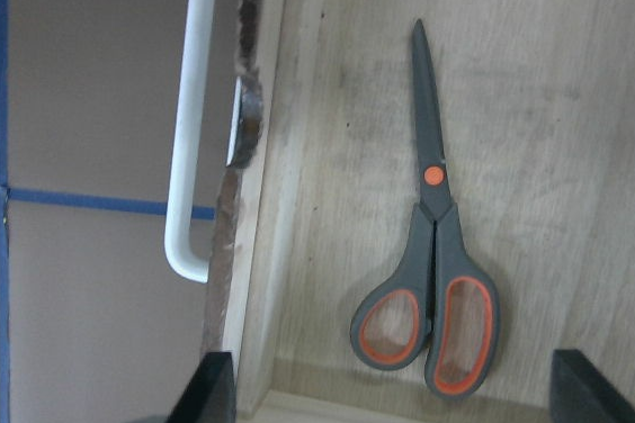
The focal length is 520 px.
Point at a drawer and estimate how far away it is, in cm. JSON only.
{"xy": [569, 45], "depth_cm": 25.7}
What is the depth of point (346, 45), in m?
0.266
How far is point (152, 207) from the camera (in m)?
0.400
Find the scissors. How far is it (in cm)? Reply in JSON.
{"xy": [439, 298], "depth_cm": 26.3}
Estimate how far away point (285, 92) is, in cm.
23.6
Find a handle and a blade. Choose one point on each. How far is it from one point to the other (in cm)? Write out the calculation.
Handle: pixel (466, 313), depth ≈ 26.9 cm
Blade: pixel (429, 138), depth ≈ 26.2 cm
Offset across the image ≈ 9.1 cm
Depth offset = 26.9 - 26.2 = 0.7 cm
Total distance = √(offset across the image² + depth offset²) = √(9.1² + 0.7²) = 9.1 cm
